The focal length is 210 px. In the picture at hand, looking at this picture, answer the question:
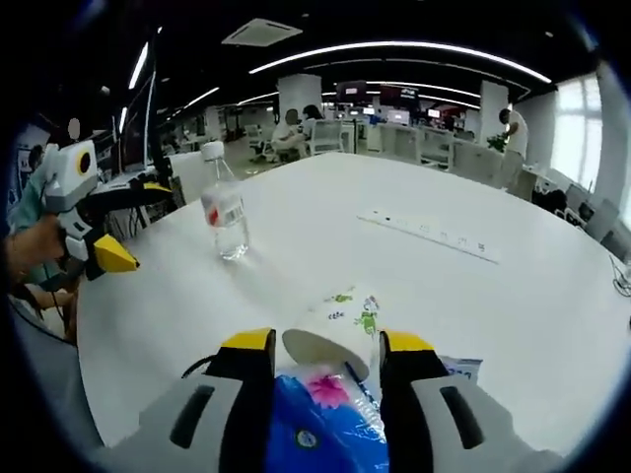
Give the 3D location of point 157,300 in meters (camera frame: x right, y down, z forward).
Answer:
(-0.246, 0.088, 0.223)

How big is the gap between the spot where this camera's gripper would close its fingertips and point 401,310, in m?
0.125

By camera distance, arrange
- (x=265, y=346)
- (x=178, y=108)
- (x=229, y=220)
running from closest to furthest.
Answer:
1. (x=265, y=346)
2. (x=229, y=220)
3. (x=178, y=108)

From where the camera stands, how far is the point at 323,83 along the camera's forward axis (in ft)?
15.228

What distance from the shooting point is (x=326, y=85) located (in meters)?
4.666

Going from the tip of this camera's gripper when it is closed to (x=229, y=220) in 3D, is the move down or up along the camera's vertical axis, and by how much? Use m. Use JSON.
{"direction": "up", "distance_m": 0.083}

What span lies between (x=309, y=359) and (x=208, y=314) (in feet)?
0.481

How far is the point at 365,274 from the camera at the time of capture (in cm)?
27.5

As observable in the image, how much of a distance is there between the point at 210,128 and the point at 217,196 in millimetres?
5903

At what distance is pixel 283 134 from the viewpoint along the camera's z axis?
299.3 centimetres

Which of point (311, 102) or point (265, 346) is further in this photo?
point (311, 102)

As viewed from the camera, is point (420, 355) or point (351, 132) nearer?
point (420, 355)

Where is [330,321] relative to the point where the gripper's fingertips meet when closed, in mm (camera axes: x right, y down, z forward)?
(-7, 4, 15)

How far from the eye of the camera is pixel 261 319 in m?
0.215

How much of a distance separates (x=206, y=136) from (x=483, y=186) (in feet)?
19.640

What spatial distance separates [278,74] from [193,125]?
2.718m

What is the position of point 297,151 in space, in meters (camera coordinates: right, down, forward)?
(-0.438, -1.425, 3.097)

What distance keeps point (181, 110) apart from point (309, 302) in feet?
20.807

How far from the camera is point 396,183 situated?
0.588 metres

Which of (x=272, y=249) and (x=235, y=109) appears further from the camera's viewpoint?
(x=235, y=109)

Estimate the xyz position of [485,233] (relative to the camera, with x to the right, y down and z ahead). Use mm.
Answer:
(352, -16, 355)

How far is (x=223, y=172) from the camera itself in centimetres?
24.3

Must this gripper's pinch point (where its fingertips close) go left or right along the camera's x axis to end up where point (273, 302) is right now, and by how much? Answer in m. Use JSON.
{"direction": "left", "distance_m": 0.073}

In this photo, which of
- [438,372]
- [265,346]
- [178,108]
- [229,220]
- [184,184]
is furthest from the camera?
[178,108]

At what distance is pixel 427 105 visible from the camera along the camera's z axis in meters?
4.439

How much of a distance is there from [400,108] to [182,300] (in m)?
3.481

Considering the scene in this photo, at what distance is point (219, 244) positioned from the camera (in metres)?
0.287
